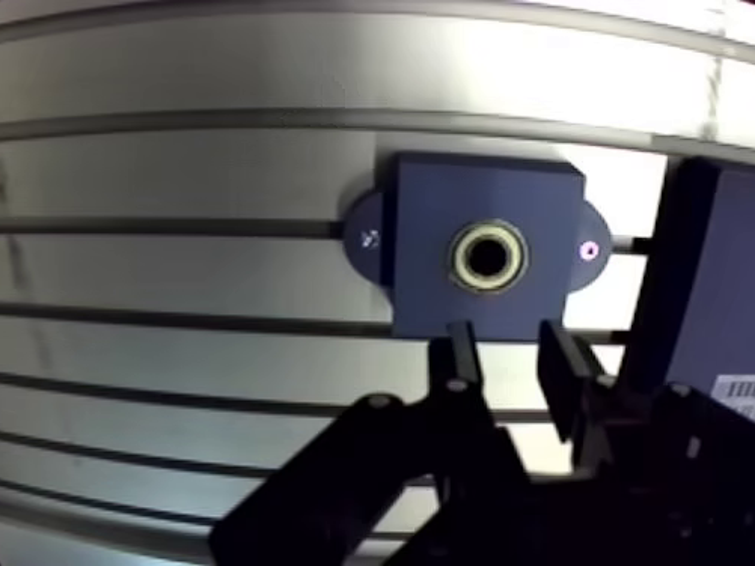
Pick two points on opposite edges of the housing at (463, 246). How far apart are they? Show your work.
Actual size ≈ 12.0 cm
Opposite edges: (342, 242), (611, 252)
Apparent size = √((611 − 342)² + (252 − 242)²) = 269 px
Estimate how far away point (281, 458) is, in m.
0.312
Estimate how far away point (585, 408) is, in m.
0.132
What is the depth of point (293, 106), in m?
0.229
